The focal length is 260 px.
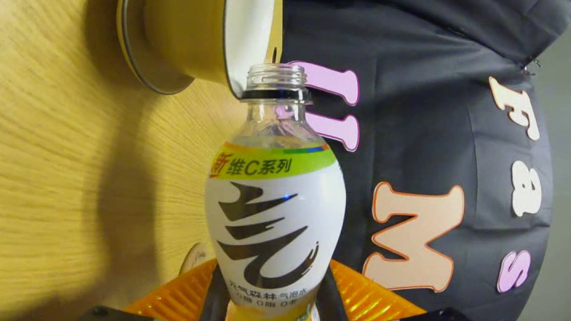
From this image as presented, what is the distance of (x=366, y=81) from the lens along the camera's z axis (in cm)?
74.4

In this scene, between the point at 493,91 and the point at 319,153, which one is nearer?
the point at 319,153

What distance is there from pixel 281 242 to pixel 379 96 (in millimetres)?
759

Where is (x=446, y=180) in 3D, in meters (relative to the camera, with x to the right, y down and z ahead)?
(0.495, 0.077, 0.683)

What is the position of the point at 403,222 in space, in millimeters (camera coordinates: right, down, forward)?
(336, 202, 659)

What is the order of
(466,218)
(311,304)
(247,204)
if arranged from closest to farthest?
(247,204) < (311,304) < (466,218)

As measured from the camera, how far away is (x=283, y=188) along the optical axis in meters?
0.083

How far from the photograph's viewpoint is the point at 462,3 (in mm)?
695

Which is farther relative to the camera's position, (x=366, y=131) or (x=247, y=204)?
(x=366, y=131)

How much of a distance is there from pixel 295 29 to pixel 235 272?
0.872 m

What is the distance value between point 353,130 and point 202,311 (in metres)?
0.703

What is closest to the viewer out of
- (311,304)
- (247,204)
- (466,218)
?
(247,204)

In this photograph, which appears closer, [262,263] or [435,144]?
[262,263]

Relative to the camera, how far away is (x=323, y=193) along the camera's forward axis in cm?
8.9

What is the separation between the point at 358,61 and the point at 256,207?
806mm

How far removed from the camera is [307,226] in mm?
87

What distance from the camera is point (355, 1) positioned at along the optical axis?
29.28 inches

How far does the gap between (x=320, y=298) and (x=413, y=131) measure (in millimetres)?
741

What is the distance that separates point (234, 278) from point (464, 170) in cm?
83.4

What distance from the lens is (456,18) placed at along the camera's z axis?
745 millimetres

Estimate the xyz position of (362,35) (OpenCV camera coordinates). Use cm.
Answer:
(26.4, -47.6, 75.0)

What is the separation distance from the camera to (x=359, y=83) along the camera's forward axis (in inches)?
29.30

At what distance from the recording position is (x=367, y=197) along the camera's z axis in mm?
688
